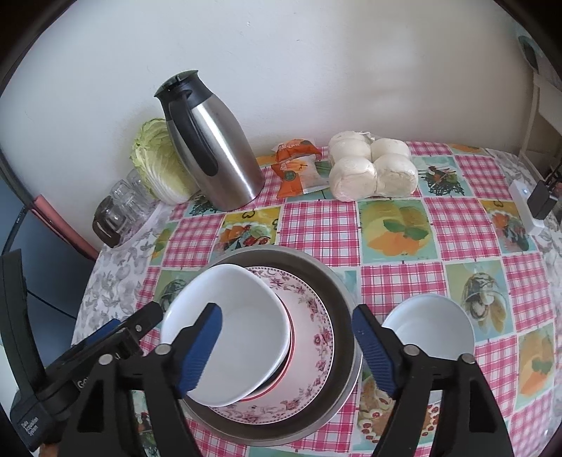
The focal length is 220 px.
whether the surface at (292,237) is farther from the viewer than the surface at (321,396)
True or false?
true
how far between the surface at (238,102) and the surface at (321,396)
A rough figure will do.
54 centimeters
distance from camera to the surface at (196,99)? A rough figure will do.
25 centimeters
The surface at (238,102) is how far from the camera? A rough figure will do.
40 centimeters
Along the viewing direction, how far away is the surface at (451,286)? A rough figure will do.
22 centimeters
